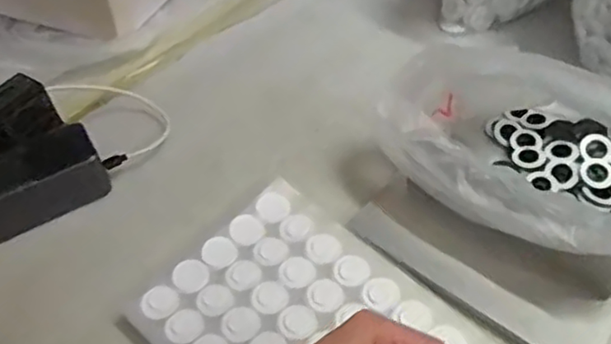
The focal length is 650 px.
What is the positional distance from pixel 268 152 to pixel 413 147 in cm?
15.1

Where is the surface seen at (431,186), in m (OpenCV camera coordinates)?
(0.095, 0.011, 0.493)

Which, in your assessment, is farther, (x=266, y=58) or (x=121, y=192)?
(x=266, y=58)

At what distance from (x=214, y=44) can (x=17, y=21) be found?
0.212 meters

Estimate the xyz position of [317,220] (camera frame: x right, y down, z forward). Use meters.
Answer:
(0.009, 0.039, 0.516)

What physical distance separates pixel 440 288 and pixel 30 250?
325 millimetres

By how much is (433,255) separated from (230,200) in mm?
174

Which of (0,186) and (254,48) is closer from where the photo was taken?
(0,186)

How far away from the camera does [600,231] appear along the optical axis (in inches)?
16.77

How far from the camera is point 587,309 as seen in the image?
46.1 cm

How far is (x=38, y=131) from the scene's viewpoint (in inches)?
21.61

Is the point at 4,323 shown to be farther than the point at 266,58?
No

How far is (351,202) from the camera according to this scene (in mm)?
544

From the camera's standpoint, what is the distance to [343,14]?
2.333 ft

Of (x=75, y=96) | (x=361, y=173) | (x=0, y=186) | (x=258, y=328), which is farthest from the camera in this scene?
(x=75, y=96)

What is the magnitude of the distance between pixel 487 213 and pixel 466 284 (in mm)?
58

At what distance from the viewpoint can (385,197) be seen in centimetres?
53.7

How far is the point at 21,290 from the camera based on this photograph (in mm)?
499

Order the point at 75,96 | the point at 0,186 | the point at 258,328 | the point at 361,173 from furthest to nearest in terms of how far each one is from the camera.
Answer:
the point at 75,96 → the point at 361,173 → the point at 0,186 → the point at 258,328

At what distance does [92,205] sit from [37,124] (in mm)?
82

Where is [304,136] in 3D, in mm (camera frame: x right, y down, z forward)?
(-1, -33, 602)

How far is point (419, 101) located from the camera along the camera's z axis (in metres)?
0.535

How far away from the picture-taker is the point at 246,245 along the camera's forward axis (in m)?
0.503
